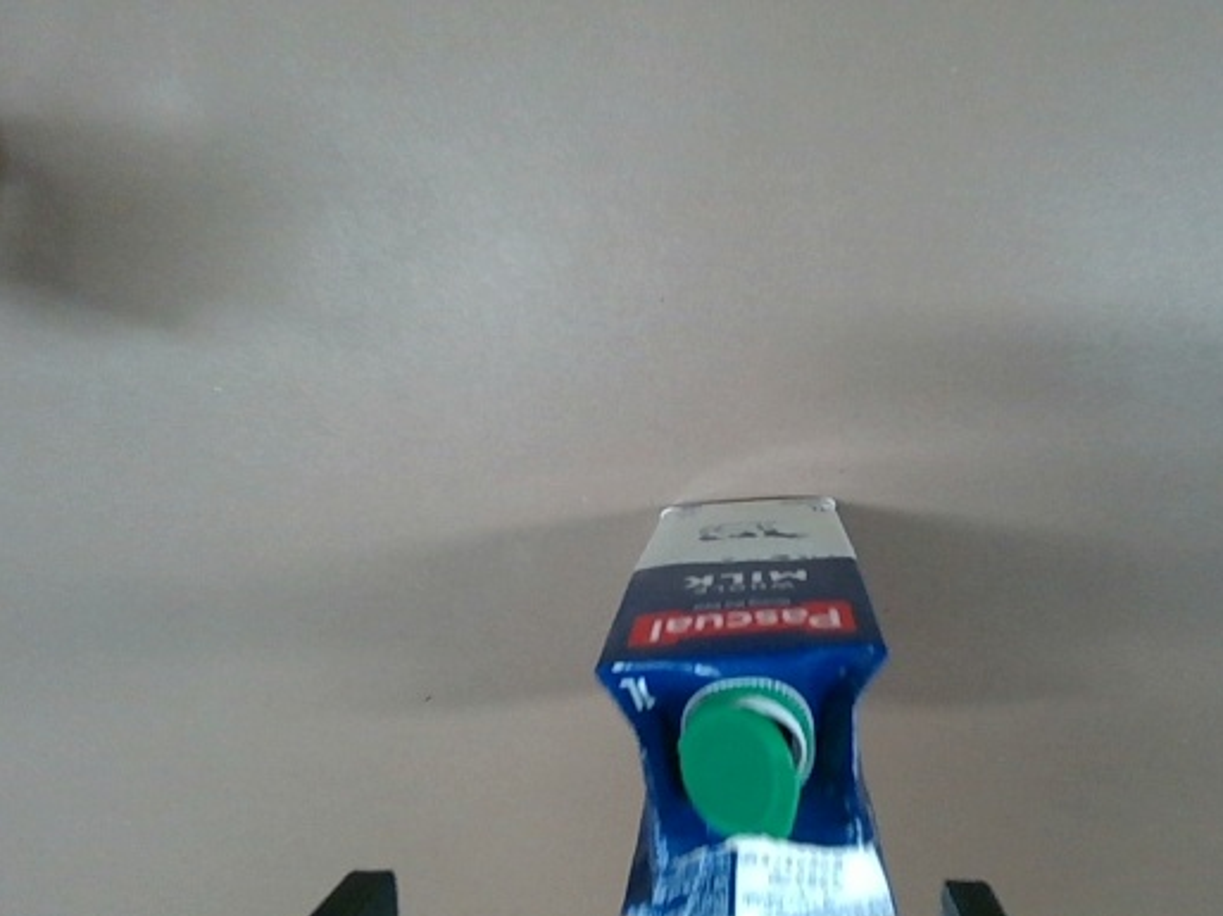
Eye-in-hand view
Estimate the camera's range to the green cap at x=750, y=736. 20.7 cm
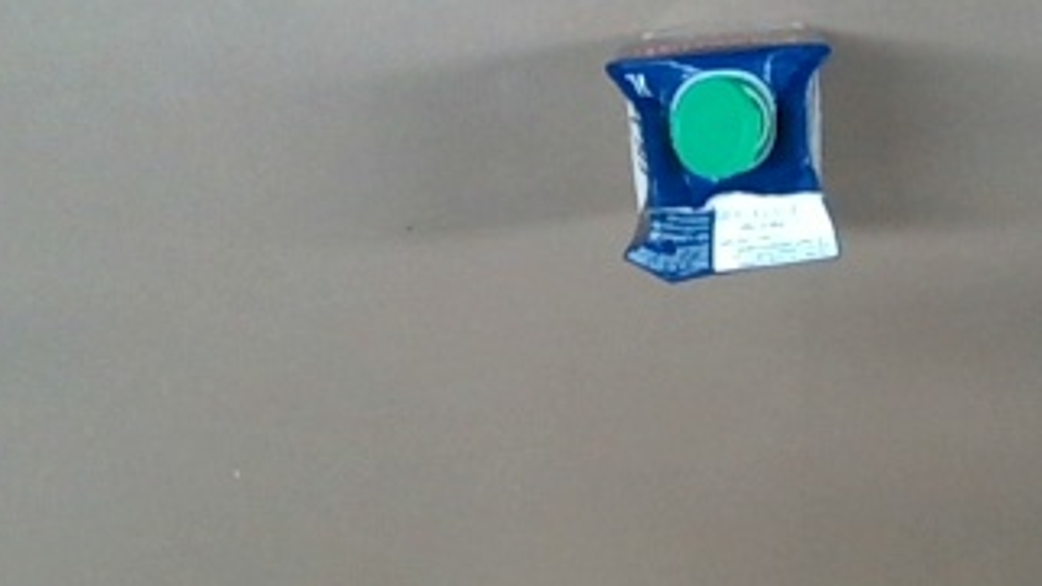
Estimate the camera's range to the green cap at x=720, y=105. 37.9 cm
